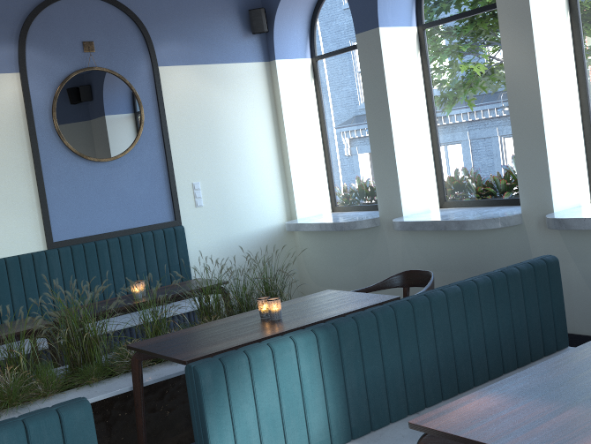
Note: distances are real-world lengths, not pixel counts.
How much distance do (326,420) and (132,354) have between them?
198 cm

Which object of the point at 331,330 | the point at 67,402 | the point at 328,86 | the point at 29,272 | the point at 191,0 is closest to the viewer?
the point at 67,402

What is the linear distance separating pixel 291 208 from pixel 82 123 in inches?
93.9

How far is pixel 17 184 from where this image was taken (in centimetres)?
669

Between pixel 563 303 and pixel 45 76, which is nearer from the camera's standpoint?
pixel 563 303

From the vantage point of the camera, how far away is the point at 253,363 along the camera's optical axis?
9.87 ft

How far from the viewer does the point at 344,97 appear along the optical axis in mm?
8092

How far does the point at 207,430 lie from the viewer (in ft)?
9.49

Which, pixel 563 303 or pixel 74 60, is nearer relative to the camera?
pixel 563 303

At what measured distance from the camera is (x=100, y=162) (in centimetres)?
712

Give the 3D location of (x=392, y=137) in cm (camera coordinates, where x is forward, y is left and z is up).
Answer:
(689, -86, 75)

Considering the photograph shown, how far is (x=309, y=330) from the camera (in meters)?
3.21

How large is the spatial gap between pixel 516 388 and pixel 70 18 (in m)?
5.60

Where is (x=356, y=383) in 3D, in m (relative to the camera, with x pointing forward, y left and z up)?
(3.30, -0.26, -0.68)

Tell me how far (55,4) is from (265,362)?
4981 mm

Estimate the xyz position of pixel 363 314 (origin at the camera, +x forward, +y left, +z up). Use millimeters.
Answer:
(3368, -295, -398)

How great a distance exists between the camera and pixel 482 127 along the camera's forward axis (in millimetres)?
6689

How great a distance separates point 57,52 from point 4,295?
2.14m

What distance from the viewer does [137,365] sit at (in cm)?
436

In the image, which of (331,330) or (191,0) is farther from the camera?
(191,0)

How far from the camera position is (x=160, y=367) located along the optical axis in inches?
194

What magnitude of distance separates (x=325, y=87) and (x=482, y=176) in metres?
2.27

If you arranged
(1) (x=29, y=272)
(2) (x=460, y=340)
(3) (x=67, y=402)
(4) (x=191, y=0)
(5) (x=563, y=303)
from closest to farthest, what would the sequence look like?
(3) (x=67, y=402) → (2) (x=460, y=340) → (5) (x=563, y=303) → (1) (x=29, y=272) → (4) (x=191, y=0)
